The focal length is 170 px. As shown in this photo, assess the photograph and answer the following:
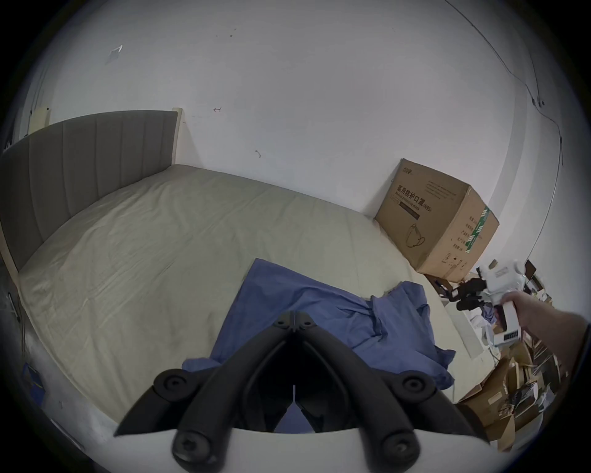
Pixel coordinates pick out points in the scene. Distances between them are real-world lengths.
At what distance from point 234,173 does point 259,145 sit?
0.25 meters

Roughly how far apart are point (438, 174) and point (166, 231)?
1.20 m

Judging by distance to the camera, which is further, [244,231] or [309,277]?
[244,231]

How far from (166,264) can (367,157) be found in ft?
3.88

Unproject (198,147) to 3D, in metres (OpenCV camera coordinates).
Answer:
(-0.634, -0.589, 0.929)

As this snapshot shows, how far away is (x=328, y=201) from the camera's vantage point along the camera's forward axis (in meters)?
1.17

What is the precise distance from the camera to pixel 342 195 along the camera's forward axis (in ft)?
3.77

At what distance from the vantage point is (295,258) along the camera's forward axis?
1.687 feet

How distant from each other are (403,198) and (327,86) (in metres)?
0.83

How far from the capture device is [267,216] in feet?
2.24

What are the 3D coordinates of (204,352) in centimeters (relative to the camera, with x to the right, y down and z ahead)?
(-15.0, 18.9, 22.0)

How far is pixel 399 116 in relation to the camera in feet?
2.76

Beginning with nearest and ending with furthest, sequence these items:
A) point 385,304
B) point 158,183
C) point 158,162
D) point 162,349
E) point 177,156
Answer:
point 162,349 < point 385,304 < point 158,183 < point 158,162 < point 177,156

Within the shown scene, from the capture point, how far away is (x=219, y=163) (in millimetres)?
1000

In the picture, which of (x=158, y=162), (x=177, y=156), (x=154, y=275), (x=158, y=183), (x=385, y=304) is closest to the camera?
(x=154, y=275)

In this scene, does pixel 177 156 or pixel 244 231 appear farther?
pixel 177 156

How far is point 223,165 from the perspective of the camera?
3.323 ft

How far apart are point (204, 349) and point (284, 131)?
108.0 cm

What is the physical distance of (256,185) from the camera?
0.96m

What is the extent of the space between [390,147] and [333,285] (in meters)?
1.03

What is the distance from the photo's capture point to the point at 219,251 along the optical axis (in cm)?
43.3

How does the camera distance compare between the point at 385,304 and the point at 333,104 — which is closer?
the point at 385,304

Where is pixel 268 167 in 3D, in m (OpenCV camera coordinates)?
(-0.173, -0.437, 1.040)
